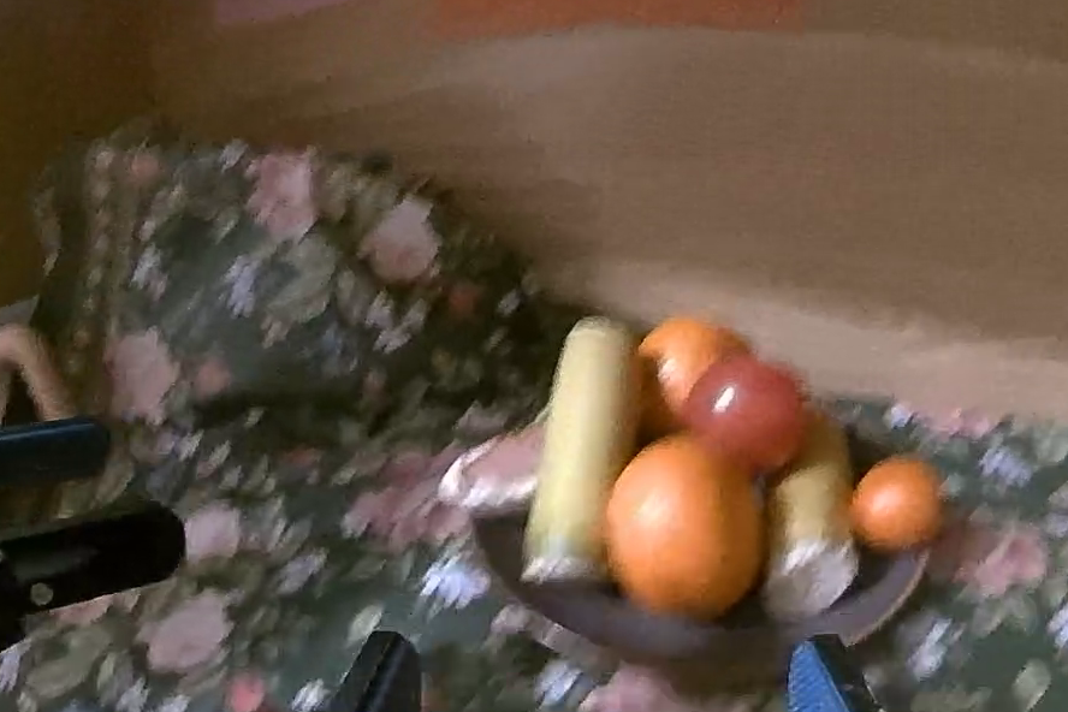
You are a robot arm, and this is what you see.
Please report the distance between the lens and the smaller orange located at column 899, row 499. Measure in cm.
26 cm.
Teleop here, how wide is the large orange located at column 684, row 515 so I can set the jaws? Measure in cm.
5 cm.
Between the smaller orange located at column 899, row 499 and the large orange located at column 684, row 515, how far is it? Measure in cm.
9 cm.
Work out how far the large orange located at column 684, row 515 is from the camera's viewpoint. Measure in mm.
240 mm.
